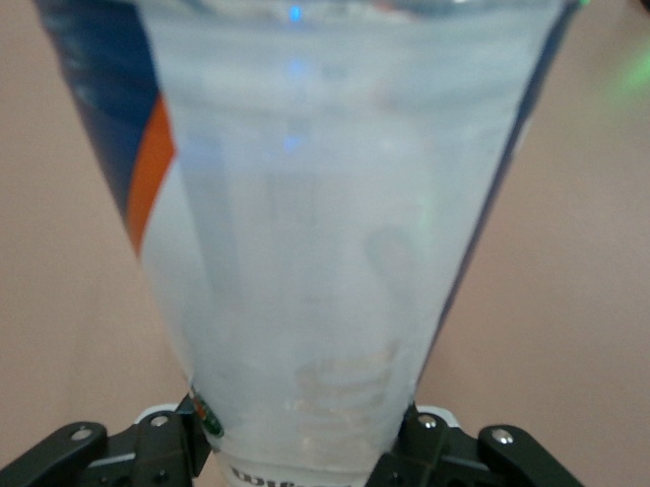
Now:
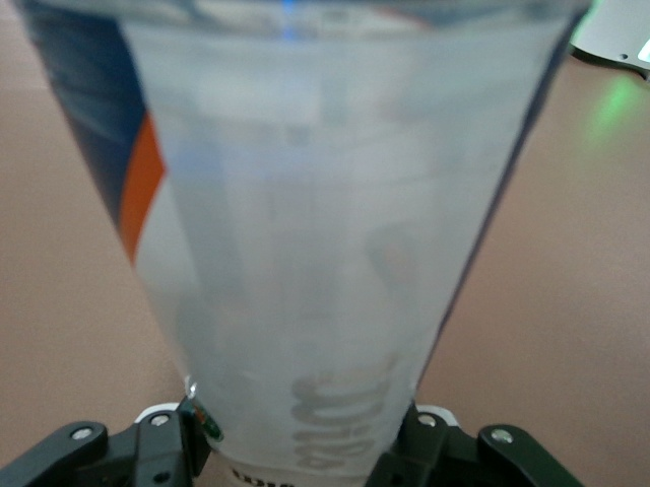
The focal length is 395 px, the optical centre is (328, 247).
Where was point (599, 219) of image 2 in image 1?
[575, 180]
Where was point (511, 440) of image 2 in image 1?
on the gripper
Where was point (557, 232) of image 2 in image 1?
[537, 183]
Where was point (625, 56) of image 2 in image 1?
out of view
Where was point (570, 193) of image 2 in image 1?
[563, 151]
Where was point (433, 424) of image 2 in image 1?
on the gripper
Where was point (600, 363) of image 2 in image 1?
[525, 287]
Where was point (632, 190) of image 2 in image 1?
[614, 161]
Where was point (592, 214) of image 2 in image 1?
[572, 175]
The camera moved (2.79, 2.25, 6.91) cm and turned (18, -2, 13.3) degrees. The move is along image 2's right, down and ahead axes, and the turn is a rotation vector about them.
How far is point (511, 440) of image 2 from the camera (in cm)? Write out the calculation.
In image 1: it moves with the camera, so can't triangulate
Estimated depth ≈ 10.2 cm
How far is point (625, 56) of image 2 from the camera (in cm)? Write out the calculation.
In image 1: out of view, so can't triangulate
Estimated depth ≈ 55.9 cm
